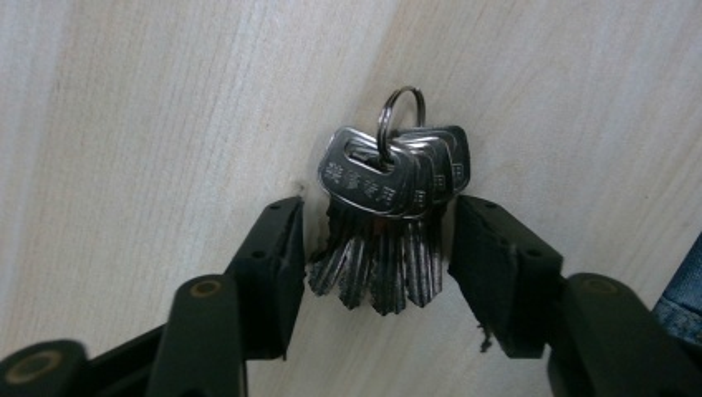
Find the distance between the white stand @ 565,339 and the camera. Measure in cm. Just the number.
No white stand in view.
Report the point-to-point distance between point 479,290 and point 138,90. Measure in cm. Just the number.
10.5
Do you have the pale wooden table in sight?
Yes.
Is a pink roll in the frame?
No.
